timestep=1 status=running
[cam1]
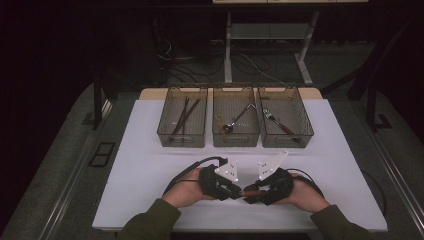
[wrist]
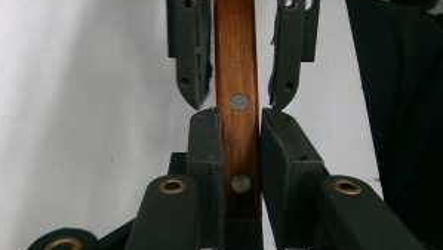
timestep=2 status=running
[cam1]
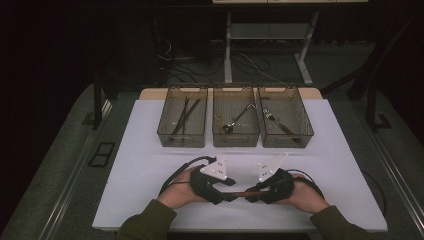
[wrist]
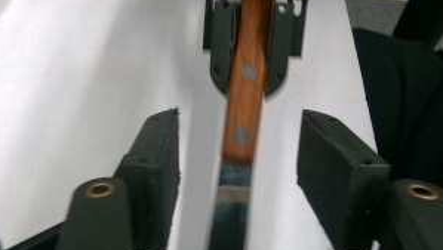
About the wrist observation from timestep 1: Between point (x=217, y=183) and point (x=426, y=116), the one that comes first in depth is point (x=217, y=183).
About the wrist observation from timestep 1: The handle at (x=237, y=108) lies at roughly 9.3 cm from the camera.
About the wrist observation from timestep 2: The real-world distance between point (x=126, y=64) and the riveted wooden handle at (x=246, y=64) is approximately 8.8 cm.
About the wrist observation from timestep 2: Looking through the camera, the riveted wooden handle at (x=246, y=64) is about 13.0 cm away.
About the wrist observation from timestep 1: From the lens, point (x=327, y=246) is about 6.7 cm away.
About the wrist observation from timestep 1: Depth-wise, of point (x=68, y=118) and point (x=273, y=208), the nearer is point (x=273, y=208).
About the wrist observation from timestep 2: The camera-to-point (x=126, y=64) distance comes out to 18.7 cm.
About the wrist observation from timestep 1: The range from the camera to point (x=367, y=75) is 27.7 cm.
